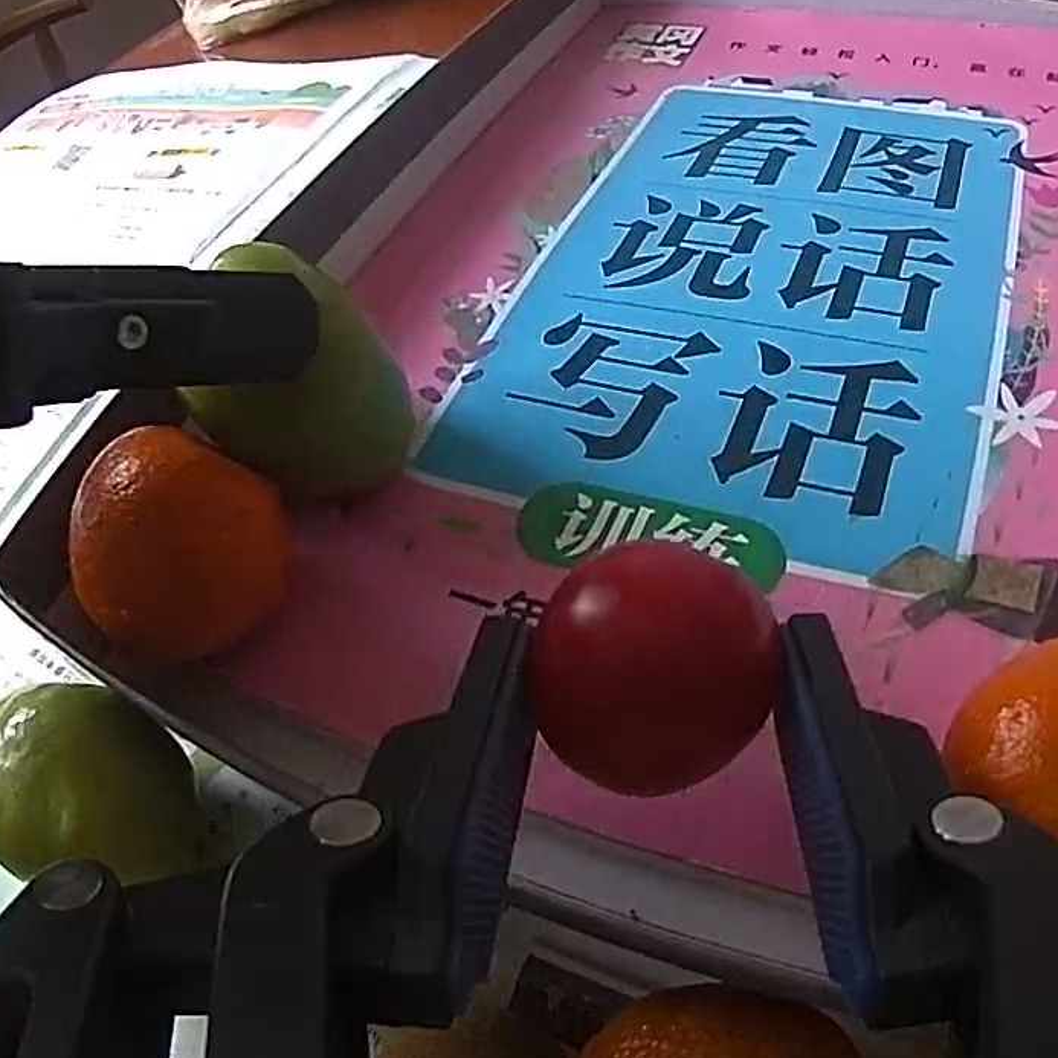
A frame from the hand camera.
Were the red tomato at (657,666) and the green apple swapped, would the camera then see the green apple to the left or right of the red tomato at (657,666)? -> Right.
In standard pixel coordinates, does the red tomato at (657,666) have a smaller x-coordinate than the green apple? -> No.
